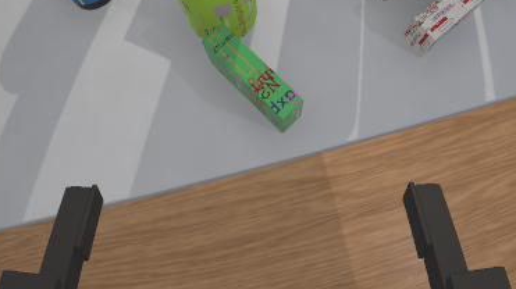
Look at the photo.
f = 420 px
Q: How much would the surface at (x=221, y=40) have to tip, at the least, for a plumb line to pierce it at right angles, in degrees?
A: 0
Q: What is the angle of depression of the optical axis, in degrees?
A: 80
